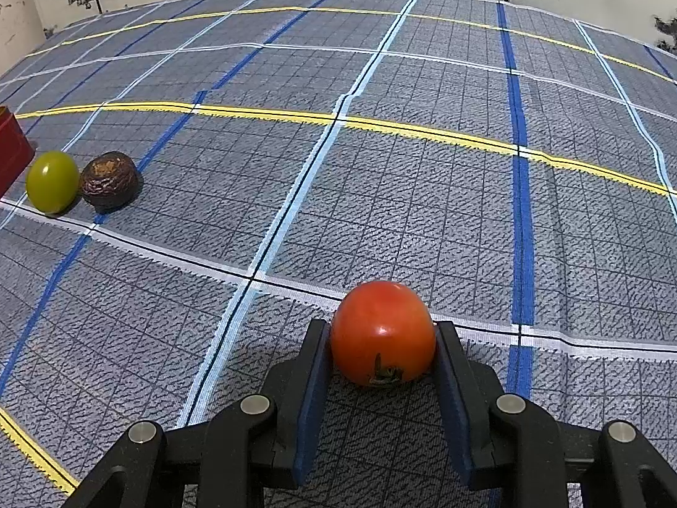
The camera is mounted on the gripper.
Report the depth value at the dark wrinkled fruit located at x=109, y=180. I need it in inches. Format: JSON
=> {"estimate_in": 6.2}
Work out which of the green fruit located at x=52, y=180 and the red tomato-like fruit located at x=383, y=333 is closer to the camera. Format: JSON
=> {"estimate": "red tomato-like fruit"}
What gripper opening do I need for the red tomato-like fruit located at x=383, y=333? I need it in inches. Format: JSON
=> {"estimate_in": 1.2}
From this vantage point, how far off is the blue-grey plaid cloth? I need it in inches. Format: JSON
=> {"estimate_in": 6.8}
